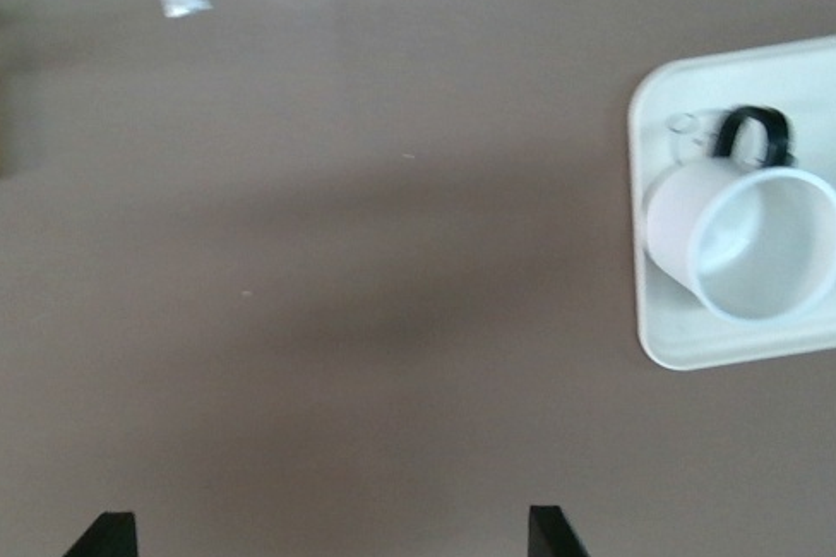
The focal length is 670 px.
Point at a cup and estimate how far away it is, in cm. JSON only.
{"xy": [756, 240], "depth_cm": 46.5}
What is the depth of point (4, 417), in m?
0.49
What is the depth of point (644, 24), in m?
0.42
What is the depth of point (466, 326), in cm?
47.9
